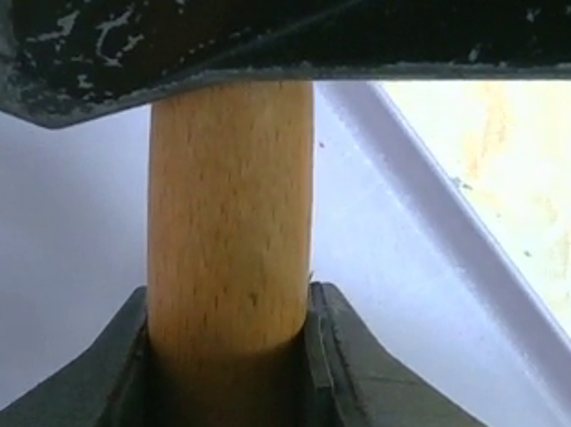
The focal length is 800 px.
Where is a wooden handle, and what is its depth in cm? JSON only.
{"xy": [229, 129], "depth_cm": 10.1}
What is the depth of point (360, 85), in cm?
22.3
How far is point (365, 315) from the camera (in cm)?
20.4
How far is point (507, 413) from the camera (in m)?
0.206
